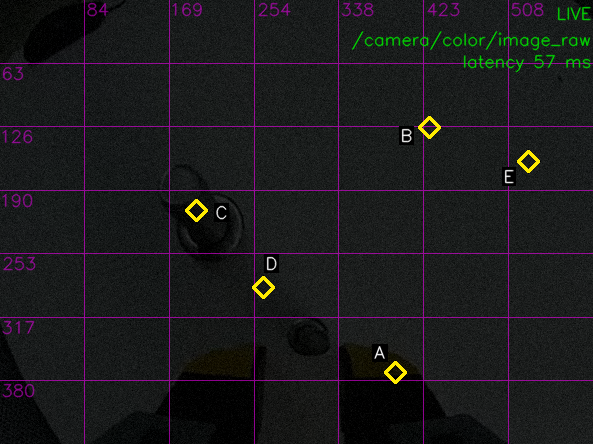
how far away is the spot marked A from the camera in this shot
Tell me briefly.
Its depth is about 8.5 cm.
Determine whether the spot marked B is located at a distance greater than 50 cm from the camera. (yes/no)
no
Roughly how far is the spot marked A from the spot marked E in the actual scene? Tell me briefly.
Close to 24.7 cm.
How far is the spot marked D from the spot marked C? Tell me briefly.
Somewhere around 7.3 cm.
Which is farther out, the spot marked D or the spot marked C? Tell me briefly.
The spot marked D, by depth.
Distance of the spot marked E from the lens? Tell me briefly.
21.8 cm from the camera.
